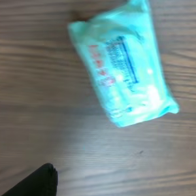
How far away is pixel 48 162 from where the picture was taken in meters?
0.287

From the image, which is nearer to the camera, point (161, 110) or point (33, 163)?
point (161, 110)

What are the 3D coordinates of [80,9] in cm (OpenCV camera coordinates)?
(-1.6, -8.6, 21.2)

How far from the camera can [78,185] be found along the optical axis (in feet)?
0.985

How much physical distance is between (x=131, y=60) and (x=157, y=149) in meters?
0.133

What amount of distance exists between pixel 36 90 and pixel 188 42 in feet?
0.573

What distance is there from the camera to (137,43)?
19.2 cm

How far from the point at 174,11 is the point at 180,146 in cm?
16.5

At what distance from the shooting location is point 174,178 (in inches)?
11.28

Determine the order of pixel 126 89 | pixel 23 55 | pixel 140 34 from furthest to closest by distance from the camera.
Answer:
pixel 23 55
pixel 126 89
pixel 140 34

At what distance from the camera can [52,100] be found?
25.2 centimetres

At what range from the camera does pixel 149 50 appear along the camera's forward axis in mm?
193

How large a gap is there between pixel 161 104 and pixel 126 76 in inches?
1.94

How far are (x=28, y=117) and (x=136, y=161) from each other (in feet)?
0.484

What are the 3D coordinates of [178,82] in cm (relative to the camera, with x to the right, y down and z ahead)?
(9.2, -1.8, 23.2)

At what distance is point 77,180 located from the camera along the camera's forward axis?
29.7cm

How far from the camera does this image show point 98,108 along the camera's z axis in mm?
252

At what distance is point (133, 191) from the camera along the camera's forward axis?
0.983 ft

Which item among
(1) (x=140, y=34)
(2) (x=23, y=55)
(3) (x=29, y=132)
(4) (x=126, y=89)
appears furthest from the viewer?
(3) (x=29, y=132)

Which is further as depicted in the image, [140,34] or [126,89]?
[126,89]

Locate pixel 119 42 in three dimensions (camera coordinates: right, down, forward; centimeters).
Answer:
(2.0, -5.1, 19.5)

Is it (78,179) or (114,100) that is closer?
(114,100)

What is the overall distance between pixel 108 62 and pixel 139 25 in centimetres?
4.4
